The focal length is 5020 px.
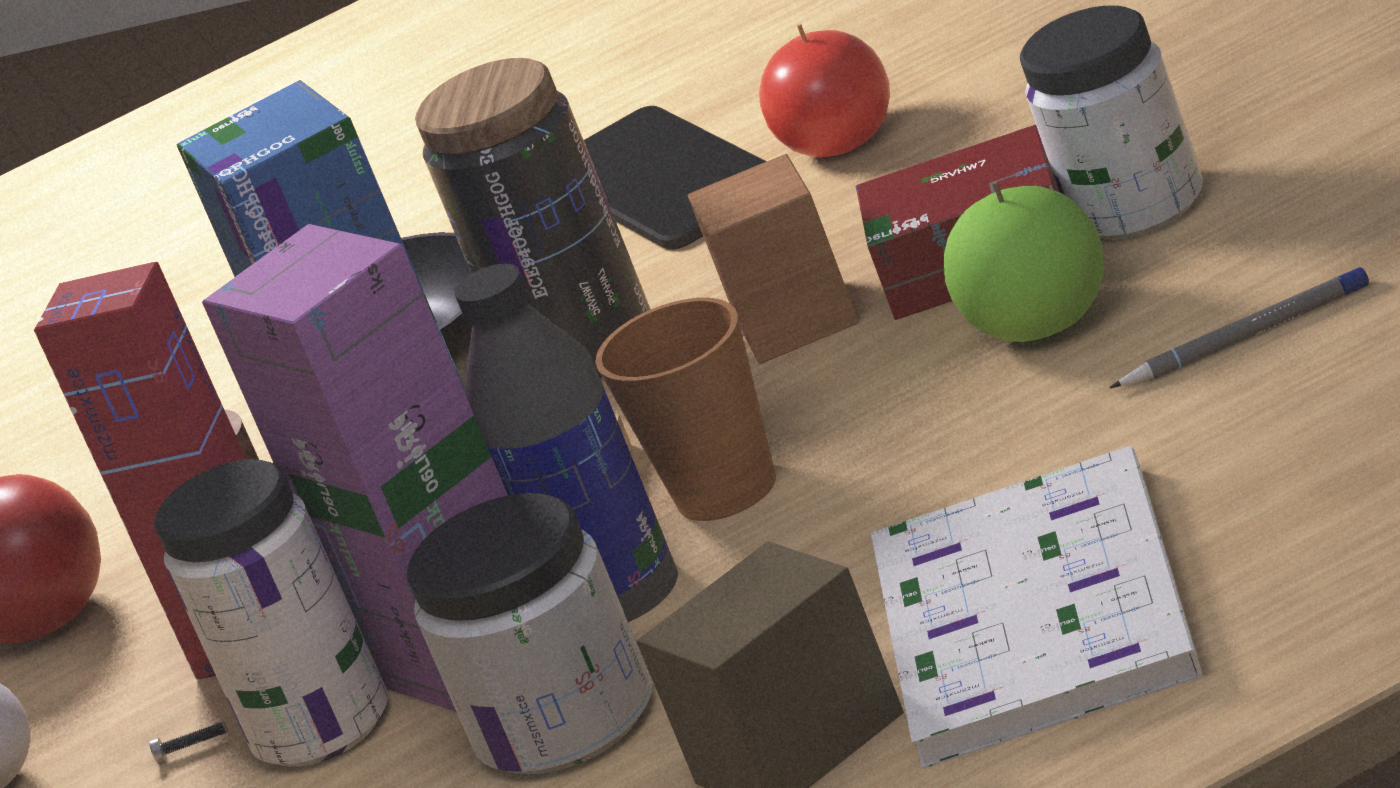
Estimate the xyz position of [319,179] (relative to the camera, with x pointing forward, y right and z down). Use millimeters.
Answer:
(2331, -177, -100)

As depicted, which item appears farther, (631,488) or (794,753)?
(631,488)

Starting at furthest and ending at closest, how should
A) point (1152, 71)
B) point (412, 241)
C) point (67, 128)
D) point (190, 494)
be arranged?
point (67, 128) > point (412, 241) > point (1152, 71) > point (190, 494)

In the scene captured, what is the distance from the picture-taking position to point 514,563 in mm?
2115

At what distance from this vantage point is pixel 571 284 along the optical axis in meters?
2.421

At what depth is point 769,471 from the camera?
229.7cm

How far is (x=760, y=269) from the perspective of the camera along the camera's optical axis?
238.6 centimetres

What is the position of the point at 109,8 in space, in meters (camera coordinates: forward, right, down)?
(5.183, -0.609, -0.398)

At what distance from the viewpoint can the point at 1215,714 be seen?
2.019 m

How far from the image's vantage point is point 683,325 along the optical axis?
2.303 meters

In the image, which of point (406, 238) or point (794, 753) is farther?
point (406, 238)

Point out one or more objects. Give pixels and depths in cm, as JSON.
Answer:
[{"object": "block", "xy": [773, 258], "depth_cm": 238.5}, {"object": "box", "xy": [358, 421], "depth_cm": 215.5}]

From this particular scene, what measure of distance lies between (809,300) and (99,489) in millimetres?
391

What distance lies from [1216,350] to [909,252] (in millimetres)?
184

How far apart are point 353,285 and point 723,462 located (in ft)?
0.723

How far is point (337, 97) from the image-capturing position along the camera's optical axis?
285.7 cm

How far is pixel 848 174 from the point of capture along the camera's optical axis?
2.550m

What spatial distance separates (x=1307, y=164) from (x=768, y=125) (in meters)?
0.308
